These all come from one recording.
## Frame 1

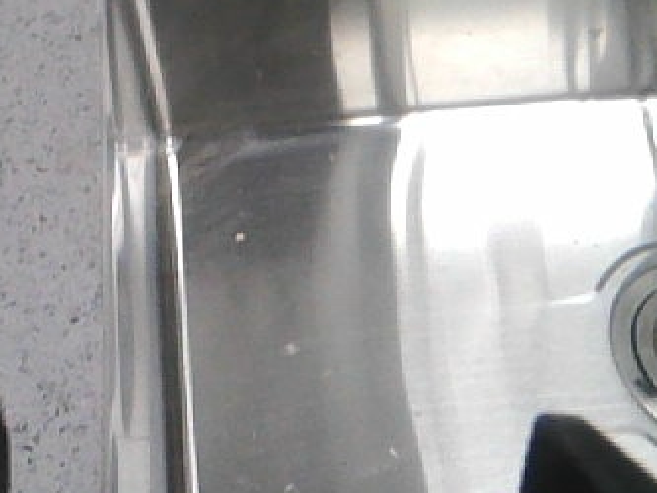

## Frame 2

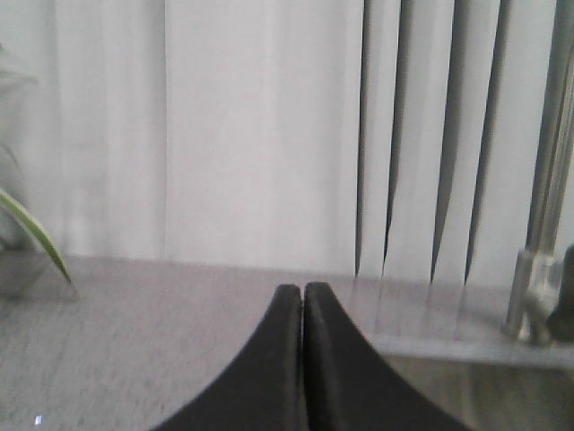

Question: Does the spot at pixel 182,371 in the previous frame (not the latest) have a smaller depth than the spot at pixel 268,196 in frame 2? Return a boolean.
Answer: True

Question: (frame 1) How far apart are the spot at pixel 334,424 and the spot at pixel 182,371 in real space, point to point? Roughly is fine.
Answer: About 8 cm

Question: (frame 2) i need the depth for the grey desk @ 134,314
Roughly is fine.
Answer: About 46 cm

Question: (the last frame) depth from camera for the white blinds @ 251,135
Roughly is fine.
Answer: About 59 cm

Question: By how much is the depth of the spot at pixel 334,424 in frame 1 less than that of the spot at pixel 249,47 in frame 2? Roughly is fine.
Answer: 9 cm

